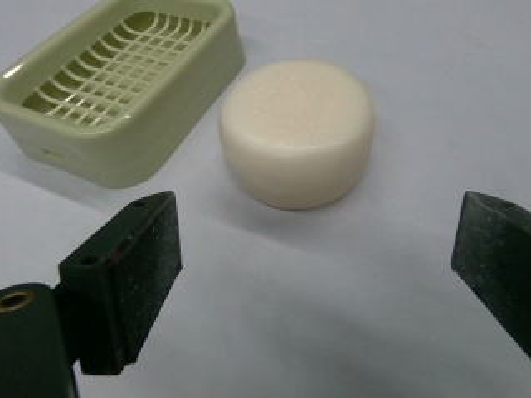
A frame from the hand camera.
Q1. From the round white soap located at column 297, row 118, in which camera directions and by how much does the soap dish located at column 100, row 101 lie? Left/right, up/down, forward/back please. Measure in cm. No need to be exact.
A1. left 10, then up 2, then forward 4

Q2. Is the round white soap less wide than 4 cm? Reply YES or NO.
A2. NO

